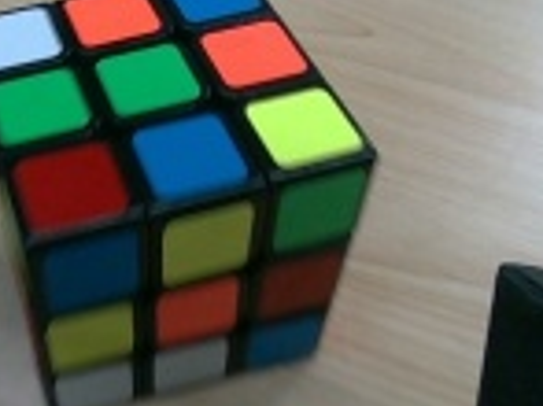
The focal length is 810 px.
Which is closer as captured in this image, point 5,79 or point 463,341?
point 5,79

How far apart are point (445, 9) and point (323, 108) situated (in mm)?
131

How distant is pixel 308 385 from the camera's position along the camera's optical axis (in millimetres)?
162

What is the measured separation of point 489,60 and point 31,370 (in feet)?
0.49

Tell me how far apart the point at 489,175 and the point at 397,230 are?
0.100 feet

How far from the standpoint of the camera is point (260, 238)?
5.11 inches

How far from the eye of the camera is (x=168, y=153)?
122mm

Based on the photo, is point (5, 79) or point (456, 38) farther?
point (456, 38)

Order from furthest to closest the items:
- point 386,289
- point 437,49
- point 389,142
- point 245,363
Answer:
1. point 437,49
2. point 389,142
3. point 386,289
4. point 245,363

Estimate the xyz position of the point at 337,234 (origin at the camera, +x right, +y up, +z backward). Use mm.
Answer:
(10, -5, -138)

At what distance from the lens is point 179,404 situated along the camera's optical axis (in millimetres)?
156

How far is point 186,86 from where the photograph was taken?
13.1cm

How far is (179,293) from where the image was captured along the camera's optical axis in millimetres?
133

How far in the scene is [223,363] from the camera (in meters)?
0.15

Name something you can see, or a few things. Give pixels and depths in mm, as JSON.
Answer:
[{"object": "scrambled puzzle cube", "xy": [175, 182], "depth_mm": 118}]

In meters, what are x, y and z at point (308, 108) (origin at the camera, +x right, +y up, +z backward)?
(0.005, 0.015, -0.131)

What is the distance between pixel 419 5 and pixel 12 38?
5.74 inches

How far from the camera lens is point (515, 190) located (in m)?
0.20
